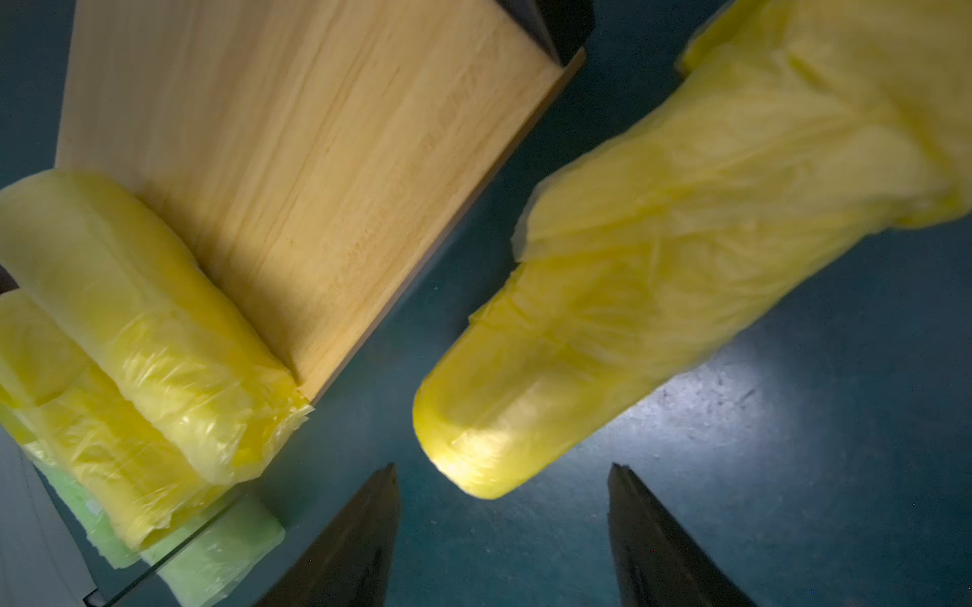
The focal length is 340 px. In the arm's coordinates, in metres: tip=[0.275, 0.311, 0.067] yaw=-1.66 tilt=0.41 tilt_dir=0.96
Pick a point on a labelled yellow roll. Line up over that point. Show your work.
Labelled yellow roll: pixel (96, 258)
Where the gripper would land: (501, 479)
Gap right in the image ≈ -0.172 m
Gap up in the image ≈ 0.052 m
Image right, in the arm's axes = (cos(yaw), sin(yaw)) = (cos(-1.66), sin(-1.66)) = (-0.089, -0.996)
Image up, in the arm's axes = (-sin(yaw), cos(yaw)) = (0.996, -0.089)
Move = gap right * image right + gap up * image up = -0.172 * (-0.089, -0.996) + 0.052 * (0.996, -0.089) = (0.067, 0.167) m
Target = tip + move = (0.275, 0.311) + (0.067, 0.167) = (0.342, 0.478) m
Length of the move = sqrt(0.067^2 + 0.167^2) = 0.180 m
Lined up before moving (within 0.02 m)? 0.180 >= 0.02, so no
